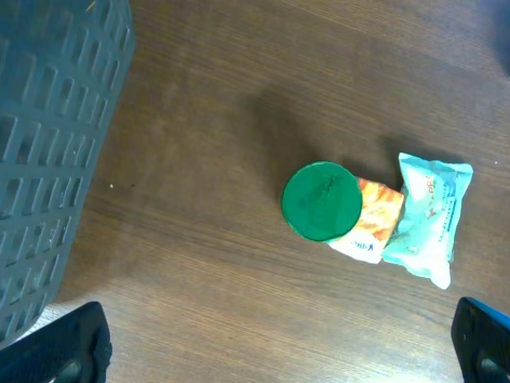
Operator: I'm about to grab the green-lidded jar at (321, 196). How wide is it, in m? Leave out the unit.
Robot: 0.06
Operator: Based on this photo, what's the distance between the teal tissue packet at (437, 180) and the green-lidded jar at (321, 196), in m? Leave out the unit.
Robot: 0.13
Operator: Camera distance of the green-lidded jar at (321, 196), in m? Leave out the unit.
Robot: 0.29
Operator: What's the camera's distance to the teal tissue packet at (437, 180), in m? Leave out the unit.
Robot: 0.34
